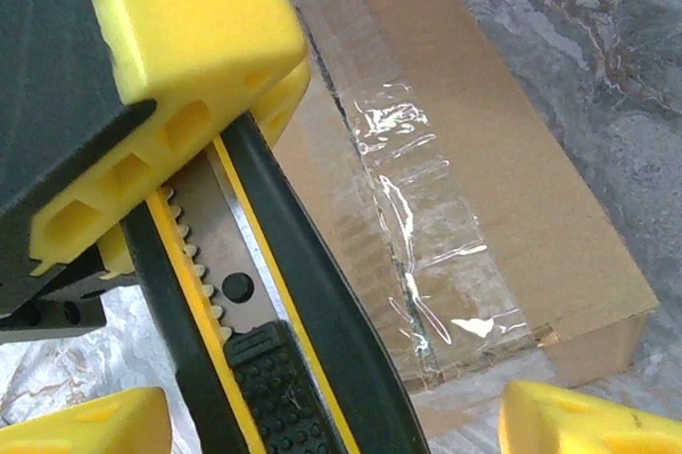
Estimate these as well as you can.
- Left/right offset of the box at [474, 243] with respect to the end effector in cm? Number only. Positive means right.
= 4.8
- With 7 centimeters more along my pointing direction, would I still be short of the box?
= Yes
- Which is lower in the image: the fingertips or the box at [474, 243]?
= The fingertips
